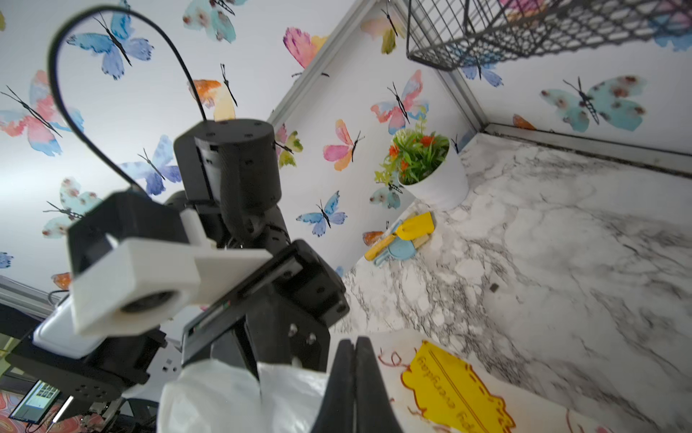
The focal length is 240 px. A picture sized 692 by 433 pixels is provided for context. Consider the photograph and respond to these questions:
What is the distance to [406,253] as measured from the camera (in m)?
0.557

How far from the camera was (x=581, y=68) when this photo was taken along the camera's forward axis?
1.131 feet

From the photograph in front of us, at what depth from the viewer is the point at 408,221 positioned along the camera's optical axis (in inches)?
23.06

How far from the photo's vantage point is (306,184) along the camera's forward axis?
0.653 metres

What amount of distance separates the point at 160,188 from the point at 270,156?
582mm

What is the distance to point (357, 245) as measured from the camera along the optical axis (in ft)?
2.472

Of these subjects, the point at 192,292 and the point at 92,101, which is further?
the point at 92,101

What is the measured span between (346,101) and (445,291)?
0.449 metres

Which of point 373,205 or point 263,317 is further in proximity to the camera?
point 373,205

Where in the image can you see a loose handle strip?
(292, 386)

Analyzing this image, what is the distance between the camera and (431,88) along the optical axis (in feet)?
1.974

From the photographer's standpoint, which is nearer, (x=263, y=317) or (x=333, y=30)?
(x=263, y=317)

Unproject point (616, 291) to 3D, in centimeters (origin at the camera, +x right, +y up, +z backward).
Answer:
(31.2, -8.3, -28.0)

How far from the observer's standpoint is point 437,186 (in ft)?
1.585

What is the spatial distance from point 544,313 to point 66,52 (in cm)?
91.5

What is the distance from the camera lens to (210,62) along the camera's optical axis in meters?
0.513

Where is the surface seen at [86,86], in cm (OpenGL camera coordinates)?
(-53.2, 24.3, -49.1)

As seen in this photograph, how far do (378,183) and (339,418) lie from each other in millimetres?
643
